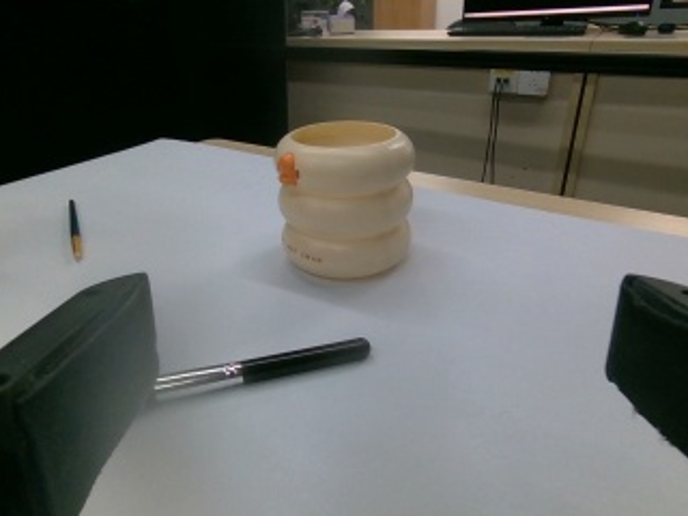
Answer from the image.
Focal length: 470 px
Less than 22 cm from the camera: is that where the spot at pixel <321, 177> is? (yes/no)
No

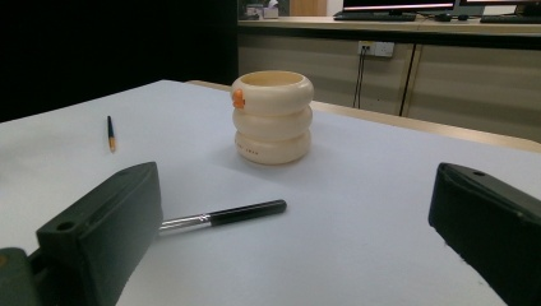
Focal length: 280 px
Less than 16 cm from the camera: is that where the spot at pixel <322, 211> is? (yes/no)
No

